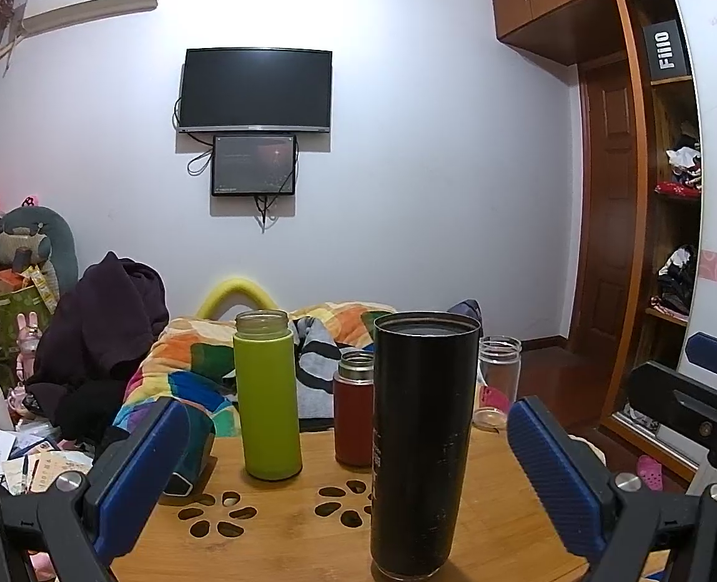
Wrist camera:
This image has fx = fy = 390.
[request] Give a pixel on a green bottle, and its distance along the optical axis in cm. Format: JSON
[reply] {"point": [266, 395], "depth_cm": 36.2}
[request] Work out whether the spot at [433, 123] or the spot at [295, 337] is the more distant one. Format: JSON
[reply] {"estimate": "spot at [433, 123]"}
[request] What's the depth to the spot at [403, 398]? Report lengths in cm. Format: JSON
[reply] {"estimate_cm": 20.4}
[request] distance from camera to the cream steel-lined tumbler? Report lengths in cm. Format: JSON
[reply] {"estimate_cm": null}
